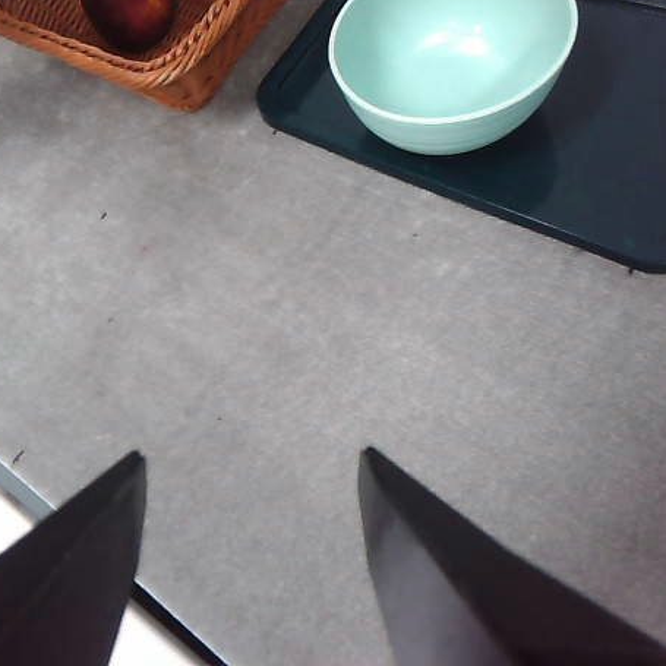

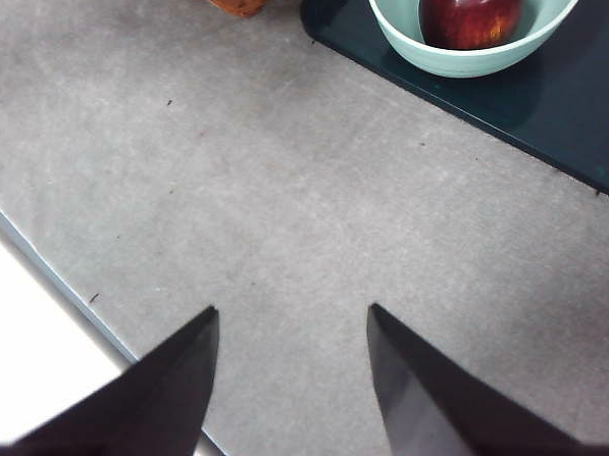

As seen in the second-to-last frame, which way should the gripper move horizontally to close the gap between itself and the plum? left
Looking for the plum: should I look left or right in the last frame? right
